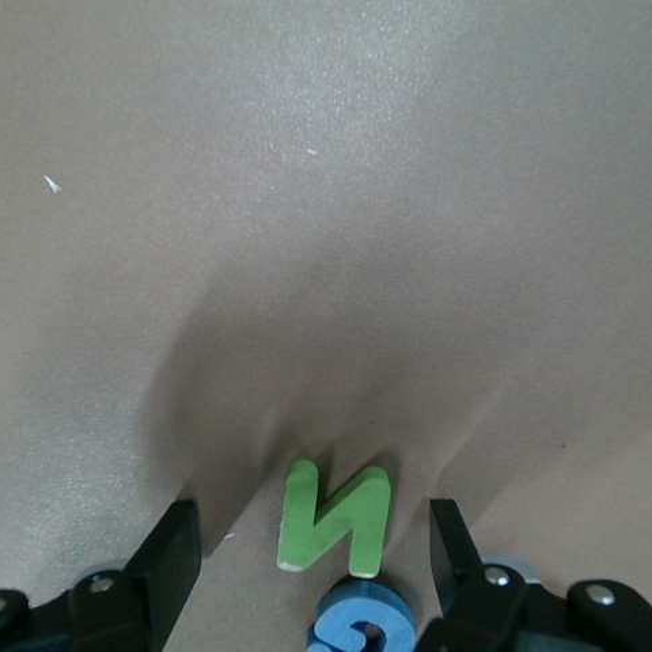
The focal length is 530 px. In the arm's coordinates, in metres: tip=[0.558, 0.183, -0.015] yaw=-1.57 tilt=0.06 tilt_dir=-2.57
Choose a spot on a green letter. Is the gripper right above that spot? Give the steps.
Green letter: at (359, 508)
Where the gripper would land: (313, 519)
Error right in the image ≈ 0.014 m
Error up in the image ≈ 0.012 m
Image right, in the arm's axes = (cos(yaw), sin(yaw)) = (cos(-1.57), sin(-1.57)) = (0.001, -1.000)
Image up, in the arm's axes = (-sin(yaw), cos(yaw)) = (1.000, 0.001)
Move = error right * image right + error up * image up = 0.014 * (0.001, -1.000) + 0.012 * (1.000, 0.001) = (0.012, -0.014) m
Target = tip + move = (0.558, 0.183) + (0.012, -0.014) = (0.570, 0.169) m
Length of the move = sqrt(0.012^2 + (-0.014)^2) = 0.018 m
Lined up (within 0.02 m)? 0.018 < 0.02, so yes
